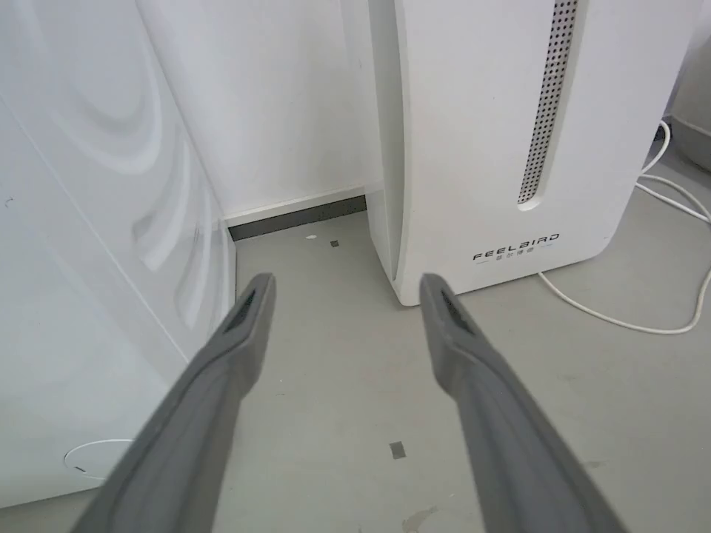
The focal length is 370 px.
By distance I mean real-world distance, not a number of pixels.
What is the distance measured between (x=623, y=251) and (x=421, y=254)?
417 millimetres

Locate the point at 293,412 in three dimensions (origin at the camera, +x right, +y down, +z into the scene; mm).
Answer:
(-91, 214, 531)

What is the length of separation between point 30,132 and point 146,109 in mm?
284

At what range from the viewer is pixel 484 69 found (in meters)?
0.37

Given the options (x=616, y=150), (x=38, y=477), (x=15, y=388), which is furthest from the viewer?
(x=616, y=150)

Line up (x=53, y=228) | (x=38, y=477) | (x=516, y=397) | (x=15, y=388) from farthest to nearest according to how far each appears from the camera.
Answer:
(x=38, y=477)
(x=15, y=388)
(x=53, y=228)
(x=516, y=397)

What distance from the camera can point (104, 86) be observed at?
1.183 ft

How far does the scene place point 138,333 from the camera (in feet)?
1.03

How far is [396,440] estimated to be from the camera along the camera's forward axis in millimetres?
484

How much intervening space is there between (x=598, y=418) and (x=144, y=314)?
1.801ft

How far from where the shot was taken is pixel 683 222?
71.5cm

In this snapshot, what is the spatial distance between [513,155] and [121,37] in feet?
1.71

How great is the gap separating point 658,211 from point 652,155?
218 millimetres

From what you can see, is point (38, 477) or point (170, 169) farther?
point (170, 169)

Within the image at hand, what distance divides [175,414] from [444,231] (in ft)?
1.58

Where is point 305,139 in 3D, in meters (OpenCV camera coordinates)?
(-0.105, -0.268, 0.761)

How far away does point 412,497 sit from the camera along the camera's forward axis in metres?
0.43

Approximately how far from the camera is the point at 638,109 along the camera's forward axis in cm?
45.4

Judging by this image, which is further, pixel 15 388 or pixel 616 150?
pixel 616 150

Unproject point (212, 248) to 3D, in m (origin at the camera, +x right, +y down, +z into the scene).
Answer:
(-0.257, -0.033, 0.645)

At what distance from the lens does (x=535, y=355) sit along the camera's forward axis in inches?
21.62

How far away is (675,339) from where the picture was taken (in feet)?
1.76

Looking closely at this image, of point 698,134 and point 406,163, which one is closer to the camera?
point 406,163
